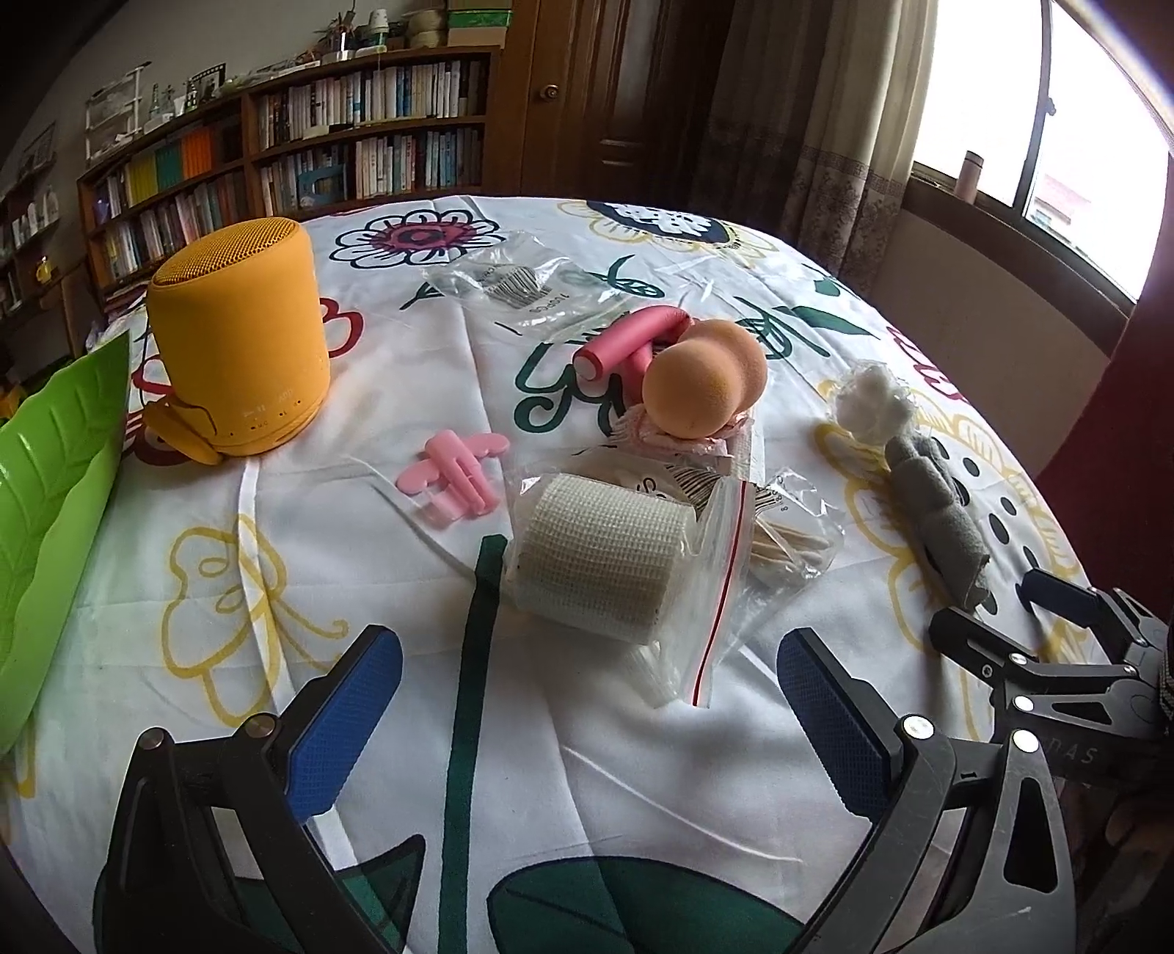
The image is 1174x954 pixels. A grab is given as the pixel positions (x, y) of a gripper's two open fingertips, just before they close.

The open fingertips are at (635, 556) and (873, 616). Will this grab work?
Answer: No

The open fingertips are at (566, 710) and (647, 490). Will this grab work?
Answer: Yes

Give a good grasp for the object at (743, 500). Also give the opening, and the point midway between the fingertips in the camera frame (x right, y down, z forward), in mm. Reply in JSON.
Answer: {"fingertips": [[480, 511], [765, 643]], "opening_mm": 89, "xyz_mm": [8, 22, 121]}

